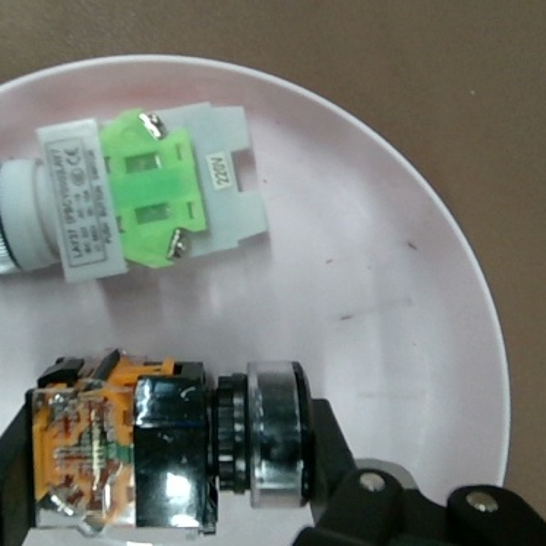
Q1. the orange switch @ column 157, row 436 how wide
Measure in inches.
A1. That'd be about 1.6 in.

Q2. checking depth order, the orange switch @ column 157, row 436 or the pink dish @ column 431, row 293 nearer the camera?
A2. Closer: the orange switch

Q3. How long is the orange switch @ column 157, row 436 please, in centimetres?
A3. I make the orange switch @ column 157, row 436 about 6.6 cm.

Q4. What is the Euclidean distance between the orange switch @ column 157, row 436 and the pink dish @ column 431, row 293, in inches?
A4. Somewhere around 3.3 in.

